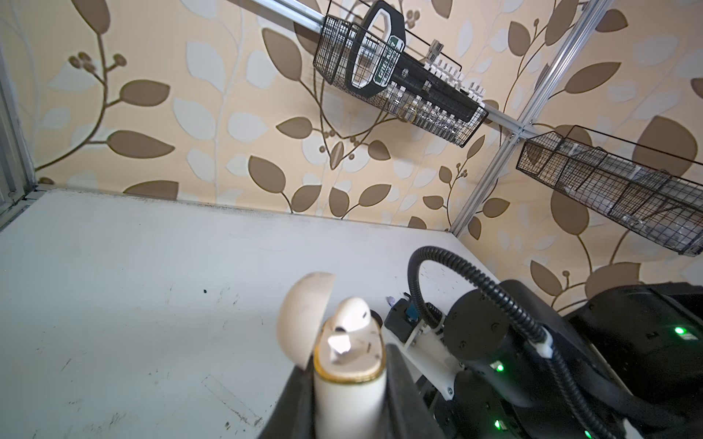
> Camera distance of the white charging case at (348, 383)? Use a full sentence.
The distance from the camera to the white charging case at (348, 383) is 6.4 centimeters.
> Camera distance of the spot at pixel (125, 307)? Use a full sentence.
The distance from the camera to the spot at pixel (125, 307) is 34.0 centimeters.
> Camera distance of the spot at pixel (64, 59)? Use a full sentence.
The distance from the camera to the spot at pixel (64, 59) is 40.6 centimeters.
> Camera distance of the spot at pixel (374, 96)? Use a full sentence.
The distance from the camera to the spot at pixel (374, 96) is 45.8 centimeters.
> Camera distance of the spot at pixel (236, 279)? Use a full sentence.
The distance from the camera to the spot at pixel (236, 279) is 43.9 centimeters.
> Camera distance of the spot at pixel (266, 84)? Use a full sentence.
The distance from the camera to the spot at pixel (266, 84) is 52.2 centimeters.
